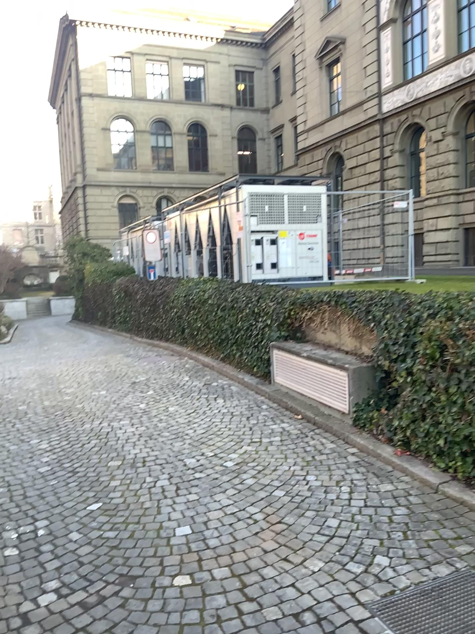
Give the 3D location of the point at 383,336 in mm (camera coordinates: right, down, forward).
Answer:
(1306, 238, 4688)

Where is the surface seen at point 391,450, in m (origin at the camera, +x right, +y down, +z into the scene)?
(1.24, 1.12, 4.22)

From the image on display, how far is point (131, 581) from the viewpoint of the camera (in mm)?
2771

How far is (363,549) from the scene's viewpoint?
115 inches

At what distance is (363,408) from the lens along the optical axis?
15.6 ft

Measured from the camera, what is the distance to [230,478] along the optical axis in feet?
13.1

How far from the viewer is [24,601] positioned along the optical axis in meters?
2.65

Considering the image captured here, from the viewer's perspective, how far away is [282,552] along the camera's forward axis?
9.71 ft

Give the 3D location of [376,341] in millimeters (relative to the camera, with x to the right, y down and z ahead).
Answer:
(1275, 290, 4820)

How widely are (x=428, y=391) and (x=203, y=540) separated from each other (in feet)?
6.50

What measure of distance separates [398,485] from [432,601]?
121 centimetres

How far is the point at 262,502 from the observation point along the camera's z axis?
3.57 meters

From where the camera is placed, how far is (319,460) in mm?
4219

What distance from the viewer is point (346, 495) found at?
3578 mm
